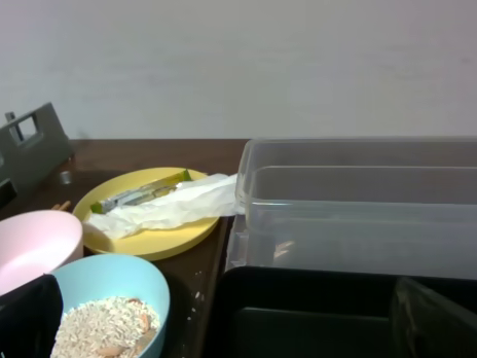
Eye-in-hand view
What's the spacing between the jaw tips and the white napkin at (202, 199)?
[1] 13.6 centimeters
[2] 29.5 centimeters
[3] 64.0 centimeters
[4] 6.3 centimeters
[2]

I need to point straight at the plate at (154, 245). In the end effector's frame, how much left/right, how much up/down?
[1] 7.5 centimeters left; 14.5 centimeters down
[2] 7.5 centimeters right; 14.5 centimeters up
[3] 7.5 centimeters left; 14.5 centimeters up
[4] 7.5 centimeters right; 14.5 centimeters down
[1]

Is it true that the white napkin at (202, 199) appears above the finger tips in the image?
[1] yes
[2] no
[1]

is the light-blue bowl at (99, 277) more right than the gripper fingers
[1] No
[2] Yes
[1]

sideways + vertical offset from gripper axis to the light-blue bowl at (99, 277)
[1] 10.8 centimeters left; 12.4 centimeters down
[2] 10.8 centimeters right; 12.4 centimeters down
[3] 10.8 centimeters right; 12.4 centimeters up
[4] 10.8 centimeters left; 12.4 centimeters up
[1]

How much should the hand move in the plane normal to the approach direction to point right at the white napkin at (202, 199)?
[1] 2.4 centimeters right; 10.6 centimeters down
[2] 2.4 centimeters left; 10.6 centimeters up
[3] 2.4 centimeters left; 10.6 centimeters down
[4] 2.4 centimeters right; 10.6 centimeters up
[3]

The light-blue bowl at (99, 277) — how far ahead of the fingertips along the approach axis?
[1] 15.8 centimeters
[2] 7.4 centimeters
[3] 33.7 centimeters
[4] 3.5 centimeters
[1]

